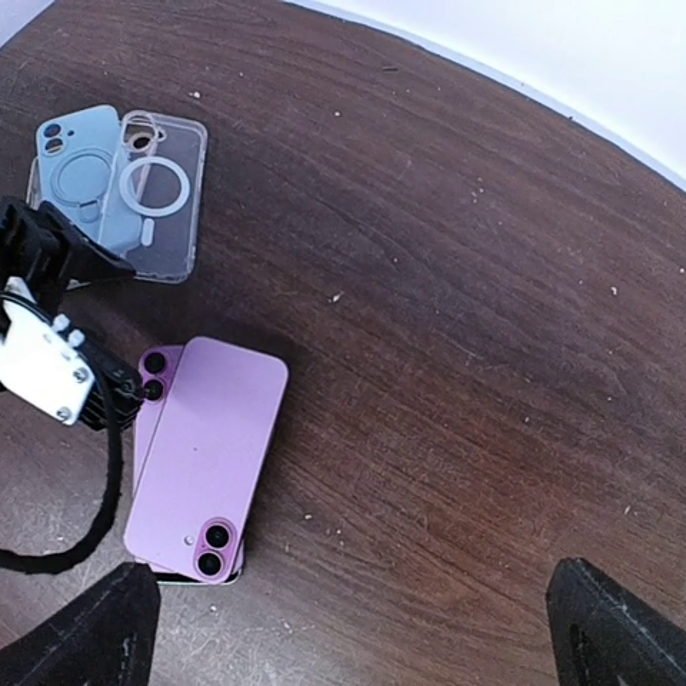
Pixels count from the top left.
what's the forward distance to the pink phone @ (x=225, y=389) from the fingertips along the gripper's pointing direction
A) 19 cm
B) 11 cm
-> A
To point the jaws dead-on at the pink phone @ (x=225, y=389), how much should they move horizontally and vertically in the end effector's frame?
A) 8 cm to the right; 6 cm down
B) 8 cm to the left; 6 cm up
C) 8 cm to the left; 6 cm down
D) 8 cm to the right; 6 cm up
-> C
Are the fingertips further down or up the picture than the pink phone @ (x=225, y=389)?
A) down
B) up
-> A
